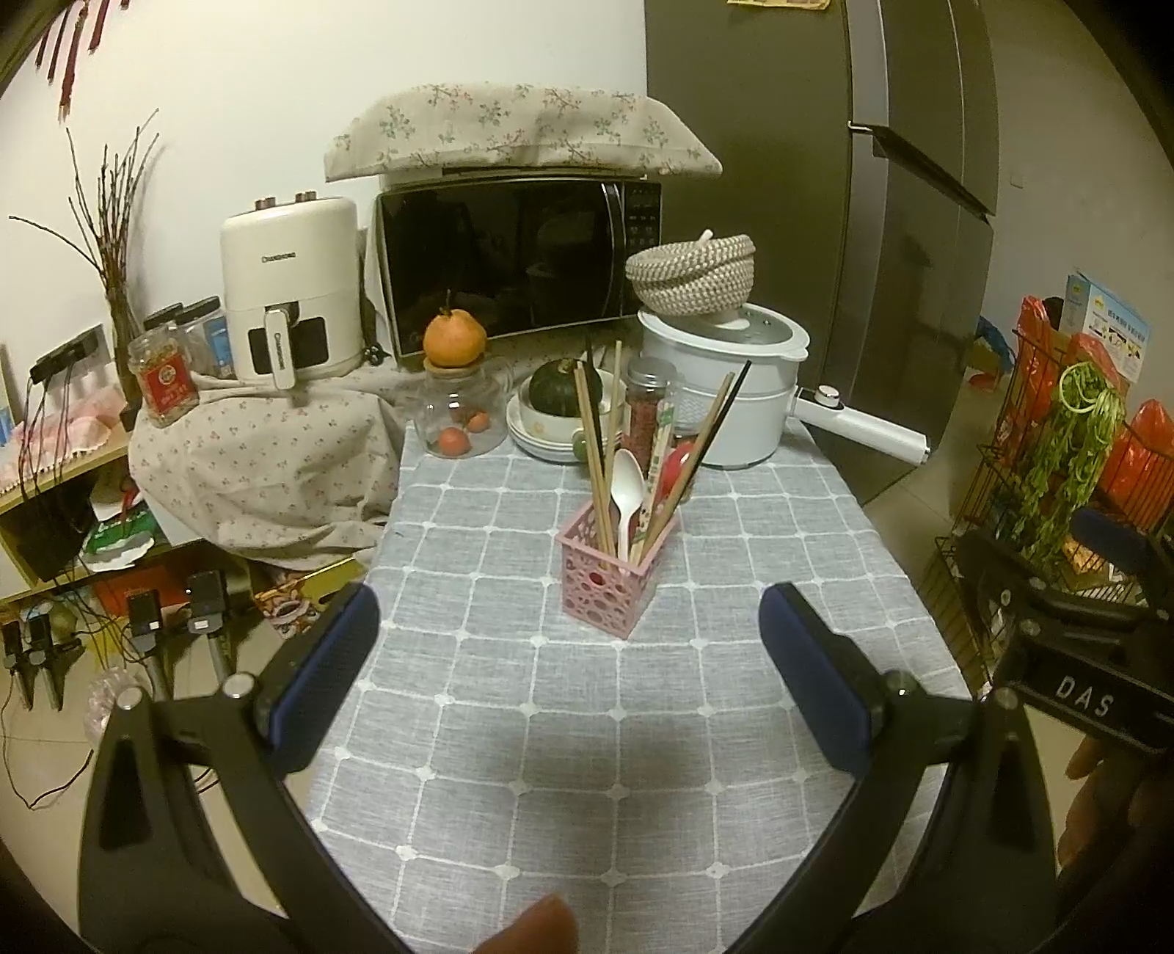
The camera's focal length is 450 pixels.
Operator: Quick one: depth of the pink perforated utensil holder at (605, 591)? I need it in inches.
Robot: 14.0
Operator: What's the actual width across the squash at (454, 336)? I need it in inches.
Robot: 3.0
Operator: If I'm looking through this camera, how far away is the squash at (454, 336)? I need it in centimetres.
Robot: 52.1
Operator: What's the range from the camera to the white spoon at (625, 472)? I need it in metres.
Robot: 0.376
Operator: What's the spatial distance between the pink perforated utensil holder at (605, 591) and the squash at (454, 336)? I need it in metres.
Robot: 0.348
